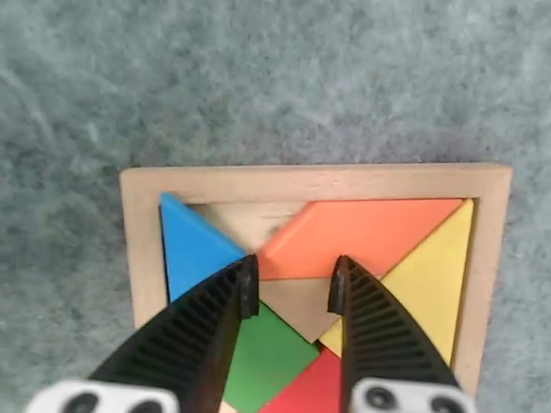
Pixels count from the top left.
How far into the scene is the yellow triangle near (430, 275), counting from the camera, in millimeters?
131
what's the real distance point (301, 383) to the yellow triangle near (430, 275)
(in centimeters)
5.8
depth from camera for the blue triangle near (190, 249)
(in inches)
4.7
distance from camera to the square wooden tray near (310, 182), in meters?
0.117
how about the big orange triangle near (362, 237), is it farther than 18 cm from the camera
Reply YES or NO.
NO
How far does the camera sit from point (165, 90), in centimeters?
11.2
